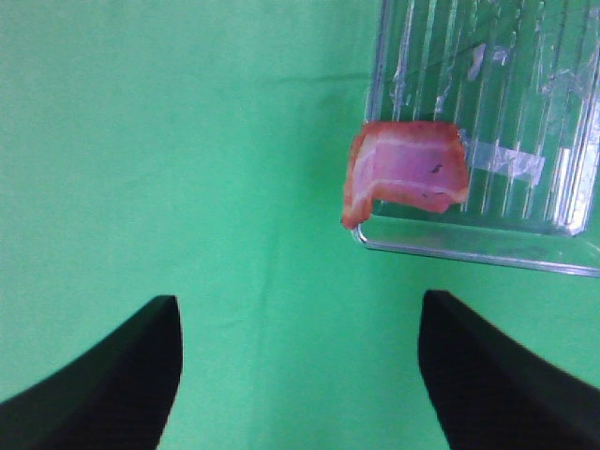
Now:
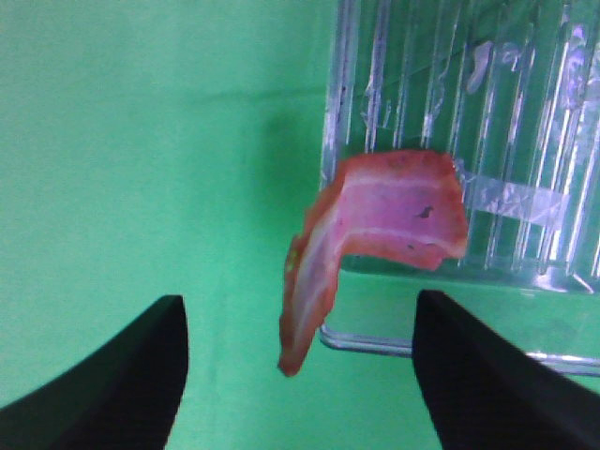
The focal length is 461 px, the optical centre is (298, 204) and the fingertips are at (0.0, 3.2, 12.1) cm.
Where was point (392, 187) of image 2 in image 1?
[412, 149]
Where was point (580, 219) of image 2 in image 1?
[554, 178]
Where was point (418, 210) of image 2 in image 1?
[431, 167]
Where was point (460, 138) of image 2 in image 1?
[463, 113]
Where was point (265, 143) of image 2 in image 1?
[318, 115]
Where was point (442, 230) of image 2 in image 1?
[448, 181]
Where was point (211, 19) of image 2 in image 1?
[284, 24]
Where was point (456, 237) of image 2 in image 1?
[459, 187]
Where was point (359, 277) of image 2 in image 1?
[384, 218]
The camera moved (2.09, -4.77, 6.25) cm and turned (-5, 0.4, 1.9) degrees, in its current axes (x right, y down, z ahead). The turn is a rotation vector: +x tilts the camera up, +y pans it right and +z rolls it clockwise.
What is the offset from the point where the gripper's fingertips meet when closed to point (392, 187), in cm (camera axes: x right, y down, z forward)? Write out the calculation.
In image 1: (412, 149)
Lens distortion: small
With the camera's turn undone = (412, 149) rotated by (5, -0.4, -1.9) degrees = (408, 104)
Disparity in y = 104 − 187 = -83 px
Pixels from centre = 104 − 204 = -100 px
Depth = (focal length × move down − pixels from centre × move ahead) ÷ disparity = (461 × (-4.77) − (-100) × 6.25) ÷ (-83) = (-2198.97 − (-625)) ÷ (-83) = -1573.97 ÷ (-83) = 19.0 cm
Right of the camera = (x − centre x) × depth ÷ focal length = (392 − 298) × 19.0 ÷ 461 = 3.9 cm
Down from the camera = (y − centre y) × depth ÷ focal length = (187 − 204) × 19.0 ÷ 461 = -0.7 cm
Offset = (right, down, depth) − fingertips = (3.9, -0.7, 19.0) − (0.0, 3.2, 12.1) = (3.9, -3.9, 6.9) cm
Between the fingers? no
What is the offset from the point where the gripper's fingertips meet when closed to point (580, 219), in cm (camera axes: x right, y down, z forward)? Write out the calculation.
In image 1: (554, 178)
Lens distortion: small
With the camera's turn undone = (554, 178) rotated by (5, -0.4, -1.9) degrees = (551, 129)
Disparity in y = 129 − 219 = -90 px
Pixels from centre = 129 − 204 = -75 px
Depth = (focal length × move down − pixels from centre × move ahead) ÷ disparity = (461 × (-4.77) − (-75) × 6.25) ÷ (-90) = (-2198.97 − (-468.75)) ÷ (-90) = -1730.22 ÷ (-90) = 19.2 cm
Right of the camera = (x − centre x) × depth ÷ focal length = (580 − 298) × 19.2 ÷ 461 = 11.7 cm
Down from the camera = (y − centre y) × depth ÷ focal length = (219 − 204) × 19.2 ÷ 461 = 0.6 cm
Offset = (right, down, depth) − fingertips = (11.7, 0.6, 19.2) − (0.0, 3.2, 12.1) = (11.7, -2.6, 7.1) cm
Between the fingers? no
